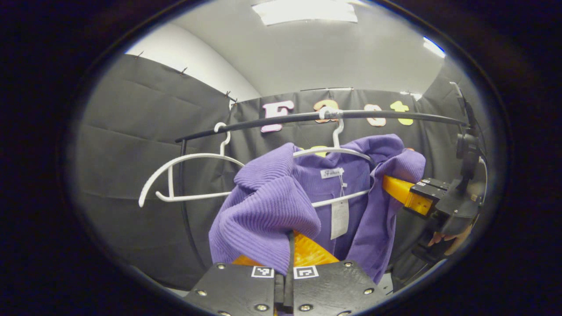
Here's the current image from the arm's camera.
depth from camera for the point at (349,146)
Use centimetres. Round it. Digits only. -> 26
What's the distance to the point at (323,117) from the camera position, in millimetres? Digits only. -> 242
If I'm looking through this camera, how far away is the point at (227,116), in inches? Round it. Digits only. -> 49
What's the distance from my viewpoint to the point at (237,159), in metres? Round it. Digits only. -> 1.11
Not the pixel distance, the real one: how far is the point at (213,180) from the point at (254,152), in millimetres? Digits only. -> 419
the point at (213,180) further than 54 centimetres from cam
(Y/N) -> Y
